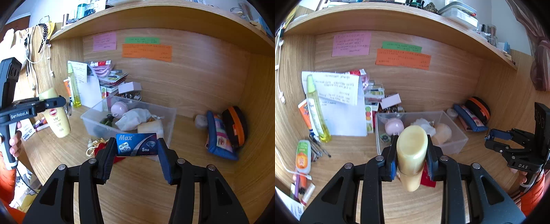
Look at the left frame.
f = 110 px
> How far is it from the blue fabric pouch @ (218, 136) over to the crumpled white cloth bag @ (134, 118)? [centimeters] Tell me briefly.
Approximately 25.8 centimetres.
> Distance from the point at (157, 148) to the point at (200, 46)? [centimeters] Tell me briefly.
Looks like 36.5 centimetres.
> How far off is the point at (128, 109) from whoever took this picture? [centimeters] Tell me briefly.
Its depth is about 40.4 centimetres.
